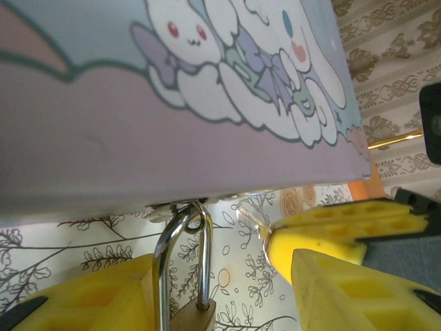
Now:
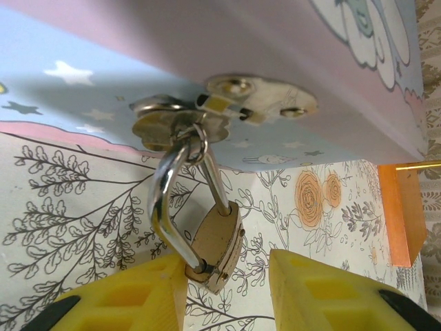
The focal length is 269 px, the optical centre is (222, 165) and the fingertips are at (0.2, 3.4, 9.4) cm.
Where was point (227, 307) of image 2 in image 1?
[251, 321]
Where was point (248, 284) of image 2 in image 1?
[262, 296]
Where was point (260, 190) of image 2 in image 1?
[254, 216]
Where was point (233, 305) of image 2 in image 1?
[255, 317]
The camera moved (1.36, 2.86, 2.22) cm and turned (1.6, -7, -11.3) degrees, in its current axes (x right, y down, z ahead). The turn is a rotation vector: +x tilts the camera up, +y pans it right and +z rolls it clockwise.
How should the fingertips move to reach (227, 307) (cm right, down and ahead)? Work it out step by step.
Same point in image 1: (251, 321)
Lens distortion: small
With the camera's turn undone = (251, 321) rotated by (-1.6, 7, 11.3) degrees = (252, 339)
Disparity in y = 339 − 307 = 32 px
Pixels from centre = 339 − 165 = 174 px
Depth = (focal length × move down − pixels from centre × move ahead) / disparity = (269 × 2.86 − 174 × 2.22) / 32 = (769.34 − 386.28) / 32 = 383.06 / 32 = 12.0 cm
Right of the camera = (x − centre x) × depth / focal length = (227 − 222) × 12.0 / 269 = 0.2 cm
Down from the camera = (y − centre y) × depth / focal length = (307 − 165) × 12.0 / 269 = 6.3 cm
From the fingertips = (right, down, depth) − fingertips = (0.2, 6.3, 12.0) − (0.2, 3.4, 9.4) = (0.0, 2.9, 2.6) cm
Would the fingertips close on that exact spot? no
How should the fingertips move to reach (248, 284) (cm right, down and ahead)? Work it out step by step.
Same point in image 1: (262, 296)
Lens distortion: small
With the camera's turn undone = (262, 296) rotated by (-1.6, 7, 11.3) degrees = (269, 317)
Disparity in y = 317 − 284 = 33 px
Pixels from centre = 317 − 165 = 152 px
Depth = (focal length × move down − pixels from centre × move ahead) / disparity = (269 × 2.86 − 152 × 2.22) / 33 = (769.34 − 337.44) / 33 = 431.9 / 33 = 13.1 cm
Right of the camera = (x − centre x) × depth / focal length = (248 − 222) × 13.1 / 269 = 1.3 cm
Down from the camera = (y − centre y) × depth / focal length = (284 − 165) × 13.1 / 269 = 5.8 cm
From the fingertips = (right, down, depth) − fingertips = (1.3, 5.8, 13.1) − (0.2, 3.4, 9.4) = (1.1, 2.4, 3.7) cm
Would the fingertips close on that exact spot? no
